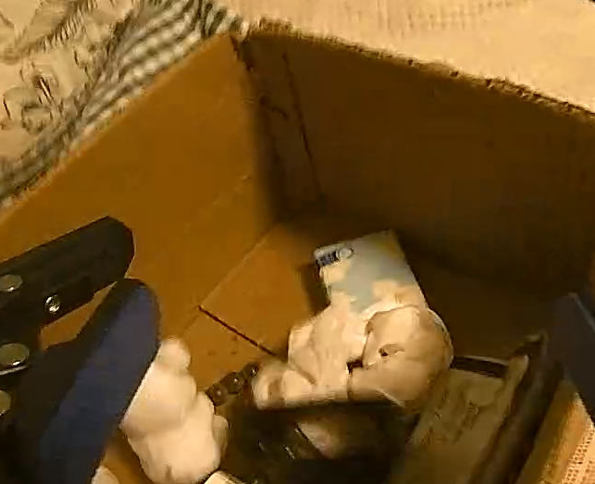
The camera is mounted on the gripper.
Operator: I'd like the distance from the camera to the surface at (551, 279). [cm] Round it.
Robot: 29 cm
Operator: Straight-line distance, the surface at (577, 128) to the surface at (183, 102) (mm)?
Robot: 194 mm
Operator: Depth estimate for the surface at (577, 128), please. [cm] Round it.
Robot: 21 cm
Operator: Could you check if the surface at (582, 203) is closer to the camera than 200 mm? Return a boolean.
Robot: false
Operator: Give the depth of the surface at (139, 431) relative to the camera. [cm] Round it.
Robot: 23 cm
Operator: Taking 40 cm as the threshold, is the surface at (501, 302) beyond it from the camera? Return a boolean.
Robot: false
